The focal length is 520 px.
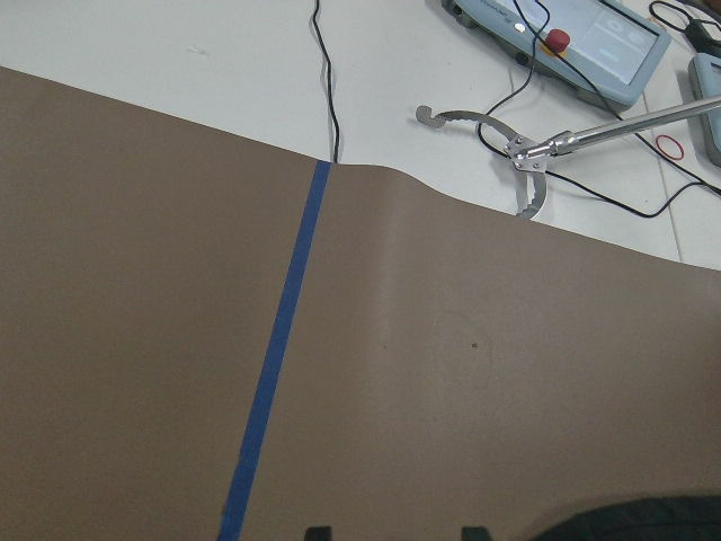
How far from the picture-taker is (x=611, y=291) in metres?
0.384

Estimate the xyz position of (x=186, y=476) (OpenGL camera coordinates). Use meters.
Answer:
(-0.085, -0.099, -0.256)

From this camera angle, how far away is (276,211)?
1.138 feet

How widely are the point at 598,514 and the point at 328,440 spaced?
0.516ft

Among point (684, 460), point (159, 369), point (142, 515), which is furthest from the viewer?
point (684, 460)

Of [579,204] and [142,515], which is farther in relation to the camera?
[579,204]

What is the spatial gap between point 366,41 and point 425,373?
0.462 m

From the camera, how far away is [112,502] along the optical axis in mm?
243

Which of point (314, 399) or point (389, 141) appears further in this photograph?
point (389, 141)

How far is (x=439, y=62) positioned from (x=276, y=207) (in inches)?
15.61

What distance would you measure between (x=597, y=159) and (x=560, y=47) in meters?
0.151

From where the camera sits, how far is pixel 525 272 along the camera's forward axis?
373 mm

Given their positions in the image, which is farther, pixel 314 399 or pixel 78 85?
pixel 78 85

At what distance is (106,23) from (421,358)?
1.580 ft

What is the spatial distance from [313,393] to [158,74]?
39.2 centimetres

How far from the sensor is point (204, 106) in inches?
20.41

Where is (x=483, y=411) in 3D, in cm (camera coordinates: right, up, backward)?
(7.3, -8.2, -31.1)

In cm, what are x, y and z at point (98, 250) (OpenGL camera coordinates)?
(-15.2, 1.3, -30.3)

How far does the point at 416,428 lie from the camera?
0.296 metres

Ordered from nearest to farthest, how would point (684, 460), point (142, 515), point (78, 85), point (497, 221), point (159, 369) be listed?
point (142, 515), point (159, 369), point (684, 460), point (497, 221), point (78, 85)

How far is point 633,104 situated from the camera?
0.663 meters

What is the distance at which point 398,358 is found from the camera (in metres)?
0.315

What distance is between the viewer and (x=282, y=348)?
0.300 metres
